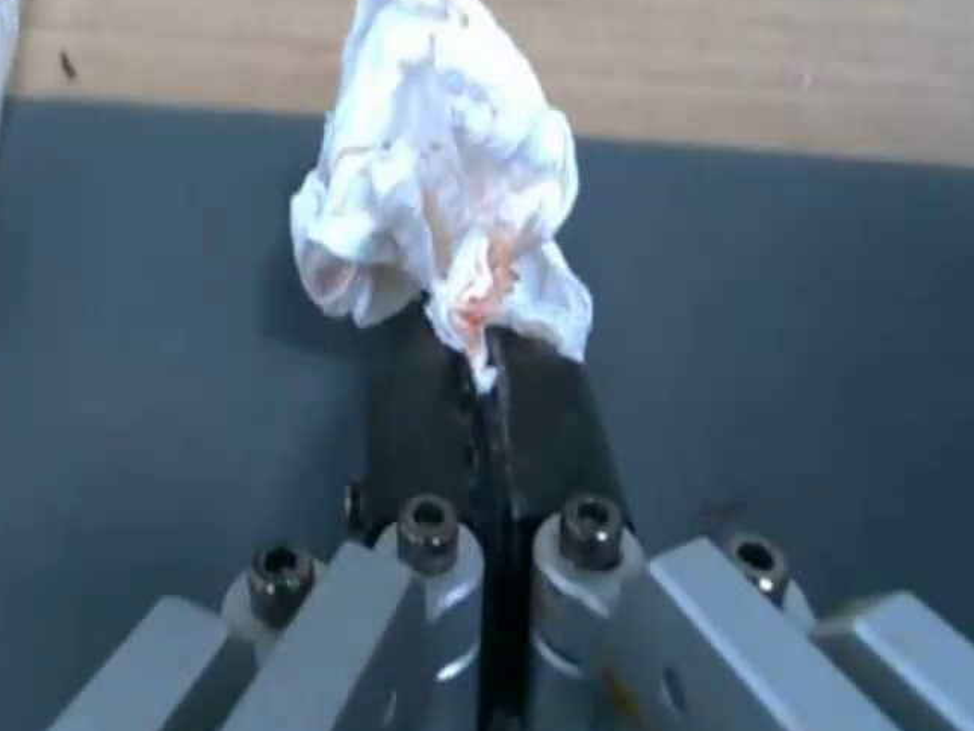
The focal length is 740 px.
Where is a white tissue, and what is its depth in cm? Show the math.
Pixel: (439, 191)
Edge pixels: (302, 188), (574, 157)
Size in the image = √((574 - 302)² + (188 - 157)²) = 274 px
True size ≈ 4.4 cm
Distance = focal length · true size / size in the image = 740 · 4.4 / 274 = 11.9 cm
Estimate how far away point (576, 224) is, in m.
0.145
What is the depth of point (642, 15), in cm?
17.9
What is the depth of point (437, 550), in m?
0.090
